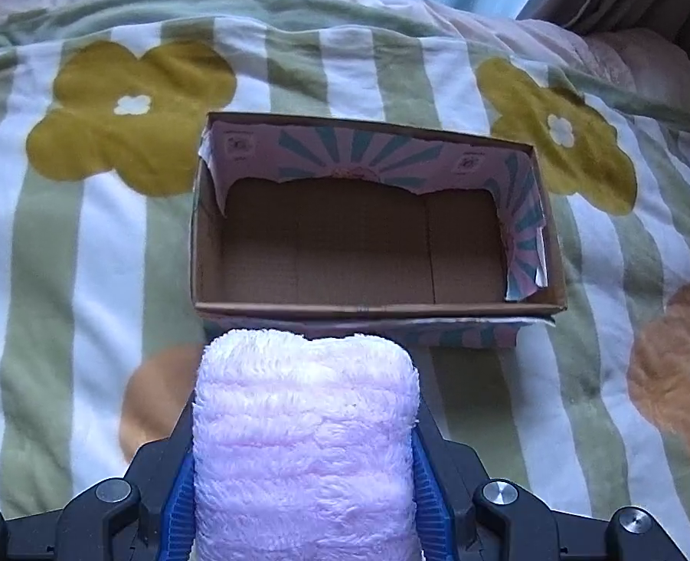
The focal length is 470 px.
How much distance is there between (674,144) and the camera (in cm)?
70.7

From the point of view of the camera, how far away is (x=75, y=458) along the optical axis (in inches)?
12.78

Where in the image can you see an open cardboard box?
(224, 245)

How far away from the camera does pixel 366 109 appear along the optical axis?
0.572 m

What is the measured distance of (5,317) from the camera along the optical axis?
1.180 feet

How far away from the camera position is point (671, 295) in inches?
20.81

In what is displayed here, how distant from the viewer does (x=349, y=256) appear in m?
0.471

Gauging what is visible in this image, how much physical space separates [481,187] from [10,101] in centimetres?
61.0

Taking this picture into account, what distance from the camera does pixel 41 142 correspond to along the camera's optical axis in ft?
1.437

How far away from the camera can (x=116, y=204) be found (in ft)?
1.406

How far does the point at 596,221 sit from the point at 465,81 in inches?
10.43

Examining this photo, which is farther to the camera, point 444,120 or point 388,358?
point 444,120

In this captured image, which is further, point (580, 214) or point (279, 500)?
point (580, 214)

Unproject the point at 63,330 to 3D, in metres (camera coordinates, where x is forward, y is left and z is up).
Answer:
(0.373, 0.255, -0.046)

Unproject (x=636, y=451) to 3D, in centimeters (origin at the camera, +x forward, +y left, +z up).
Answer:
(44.2, -33.9, -19.3)

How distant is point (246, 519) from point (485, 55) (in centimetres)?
71.9

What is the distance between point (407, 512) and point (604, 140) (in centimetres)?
68.6

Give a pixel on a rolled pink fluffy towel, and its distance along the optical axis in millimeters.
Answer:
[303,490], 85 millimeters

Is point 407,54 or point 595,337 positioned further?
point 407,54
